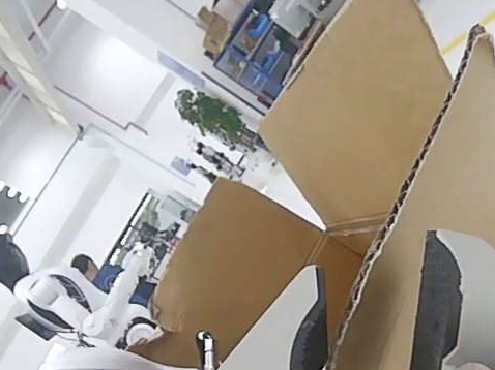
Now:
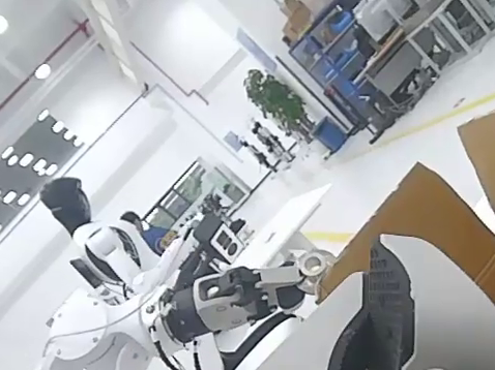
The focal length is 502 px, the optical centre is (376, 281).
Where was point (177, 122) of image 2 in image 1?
[120, 158]
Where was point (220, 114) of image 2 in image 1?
[161, 141]
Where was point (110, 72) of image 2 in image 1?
[40, 121]
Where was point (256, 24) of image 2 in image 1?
[175, 43]
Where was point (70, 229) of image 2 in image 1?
[10, 286]
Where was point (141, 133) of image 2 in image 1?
[84, 177]
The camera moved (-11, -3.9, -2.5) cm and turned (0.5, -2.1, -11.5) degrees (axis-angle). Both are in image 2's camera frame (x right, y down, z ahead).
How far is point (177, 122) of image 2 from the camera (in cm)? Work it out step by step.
Match in image 1: (120, 158)
Lens distortion: small
Without the rotation = (120, 158) rotated by (-0.5, 2.1, 11.5) degrees = (172, 119)
Disparity in x = 172 - 177 = -5 px, too small to triangulate
Depth ≈ 794.1 cm
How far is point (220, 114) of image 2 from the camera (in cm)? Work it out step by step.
Match in image 1: (161, 141)
Lens distortion: small
Without the rotation = (161, 141) rotated by (-0.5, 2.1, 11.5) degrees = (214, 110)
Disparity in x = 214 - 220 = -6 px, too small to triangulate
Depth ≈ 797.4 cm
